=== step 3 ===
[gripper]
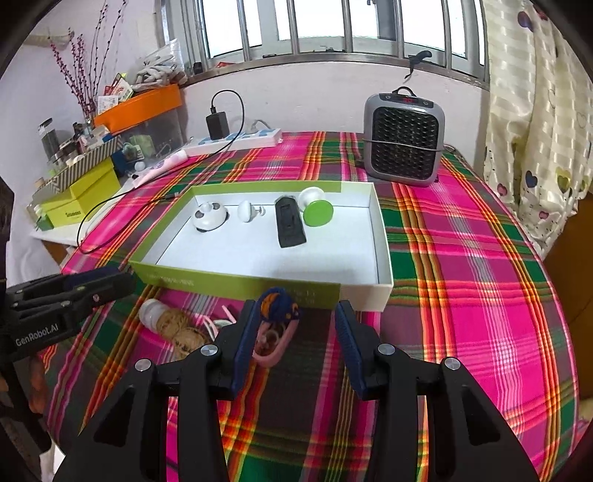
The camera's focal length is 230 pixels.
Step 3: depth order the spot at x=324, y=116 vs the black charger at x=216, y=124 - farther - the spot at x=324, y=116
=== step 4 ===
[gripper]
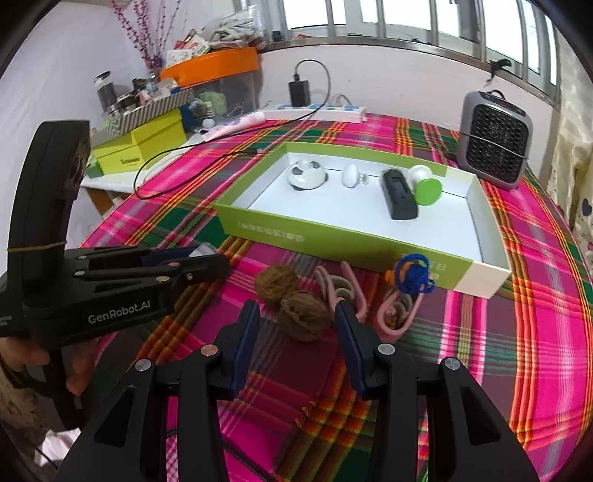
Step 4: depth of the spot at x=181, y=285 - 0.123 meters
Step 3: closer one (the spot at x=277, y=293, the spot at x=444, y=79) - the spot at x=277, y=293
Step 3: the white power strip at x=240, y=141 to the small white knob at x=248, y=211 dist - 0.301 meters
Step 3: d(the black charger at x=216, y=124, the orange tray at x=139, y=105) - 0.232 meters
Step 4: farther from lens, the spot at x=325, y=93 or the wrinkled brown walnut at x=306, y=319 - the spot at x=325, y=93
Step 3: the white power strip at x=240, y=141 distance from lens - 0.469 meters
